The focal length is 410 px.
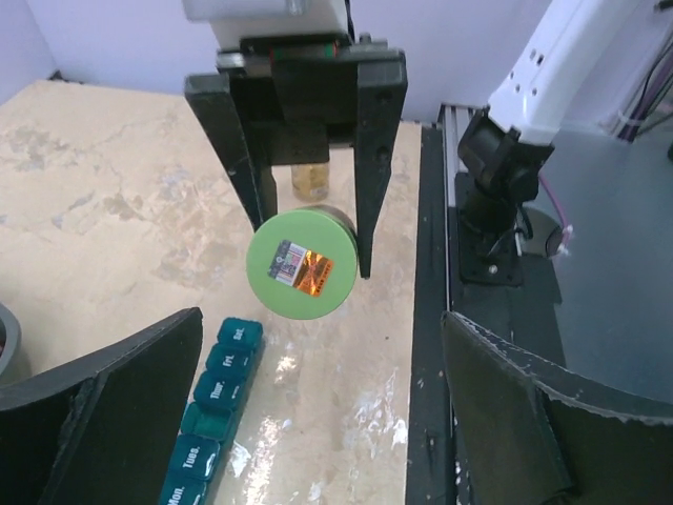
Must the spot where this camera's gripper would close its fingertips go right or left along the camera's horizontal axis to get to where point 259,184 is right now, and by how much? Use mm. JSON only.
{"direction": "left", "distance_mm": 37}

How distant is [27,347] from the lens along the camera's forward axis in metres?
0.399

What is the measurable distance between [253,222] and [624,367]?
15.55 inches

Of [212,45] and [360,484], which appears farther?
[212,45]

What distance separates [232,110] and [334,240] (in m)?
0.076

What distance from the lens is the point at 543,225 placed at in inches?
20.83

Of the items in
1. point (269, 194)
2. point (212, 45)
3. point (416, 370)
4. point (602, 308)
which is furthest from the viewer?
point (212, 45)

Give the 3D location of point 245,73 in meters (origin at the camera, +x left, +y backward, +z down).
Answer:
(0.046, -0.190, -0.085)

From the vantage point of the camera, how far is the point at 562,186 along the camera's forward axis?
58.8 cm

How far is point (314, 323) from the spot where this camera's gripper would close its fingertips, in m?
0.289

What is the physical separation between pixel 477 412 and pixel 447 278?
1.251ft

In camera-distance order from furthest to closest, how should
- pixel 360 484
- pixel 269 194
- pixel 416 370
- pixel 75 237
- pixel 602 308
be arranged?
pixel 75 237, pixel 602 308, pixel 416 370, pixel 360 484, pixel 269 194

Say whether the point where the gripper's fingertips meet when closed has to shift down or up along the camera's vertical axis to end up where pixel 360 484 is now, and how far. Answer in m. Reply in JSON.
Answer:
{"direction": "down", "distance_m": 0.164}

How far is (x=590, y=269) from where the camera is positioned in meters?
0.486

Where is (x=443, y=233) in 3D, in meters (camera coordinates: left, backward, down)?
(-0.129, -0.530, -0.030)

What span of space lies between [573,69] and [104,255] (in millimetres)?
526

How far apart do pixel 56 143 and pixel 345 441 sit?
0.609 meters

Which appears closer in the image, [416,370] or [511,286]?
[416,370]

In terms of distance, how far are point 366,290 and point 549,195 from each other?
1.019 ft

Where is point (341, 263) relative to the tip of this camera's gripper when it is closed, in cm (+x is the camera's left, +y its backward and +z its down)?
(-0.7, -3.1, -2.1)

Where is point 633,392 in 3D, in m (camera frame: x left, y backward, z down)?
(-0.278, -0.387, 0.131)

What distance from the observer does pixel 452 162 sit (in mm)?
623

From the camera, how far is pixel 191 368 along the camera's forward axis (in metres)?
0.136

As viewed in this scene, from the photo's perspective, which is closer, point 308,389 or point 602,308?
point 308,389

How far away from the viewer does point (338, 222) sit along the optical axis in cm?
18.0

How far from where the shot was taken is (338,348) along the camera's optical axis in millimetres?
415

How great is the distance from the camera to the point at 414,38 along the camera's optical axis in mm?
648
